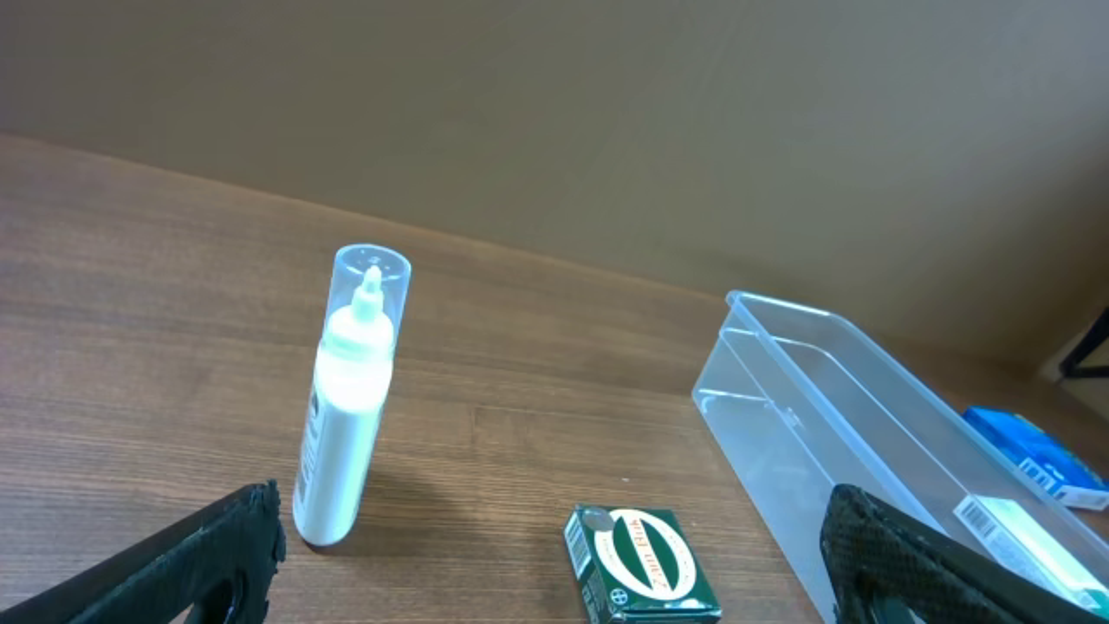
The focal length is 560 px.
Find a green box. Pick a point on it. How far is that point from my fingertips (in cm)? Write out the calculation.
Where the fingertips would meet: at (550, 512), depth ≈ 9.5 cm
Green box: at (633, 560), depth ≈ 28.2 cm
Ahead = object depth - fingertip depth = 28.2 - 9.5 = 18.7 cm
Right of the fingertips ≈ 4.0 cm
Down from the fingertips ≈ 9.1 cm
Straight-line distance = √(ahead² + right² + down²) = √(18.7² + 4.0² + 9.1²) = 21.2 cm
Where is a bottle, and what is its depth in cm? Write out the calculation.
Location: (352, 378)
Opposite edges: (312, 389), (383, 402)
Apparent size = √((383 - 312)² + (402 - 389)²) = 72 px
Real size ≈ 2.8 cm
Distance = focal length · real size / apparent size = 560 · 2.8 / 72 = 21.8 cm
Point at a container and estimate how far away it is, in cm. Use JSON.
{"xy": [822, 415], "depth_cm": 34.9}
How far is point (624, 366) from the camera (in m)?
0.493
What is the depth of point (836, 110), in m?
0.603
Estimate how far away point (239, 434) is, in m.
0.302
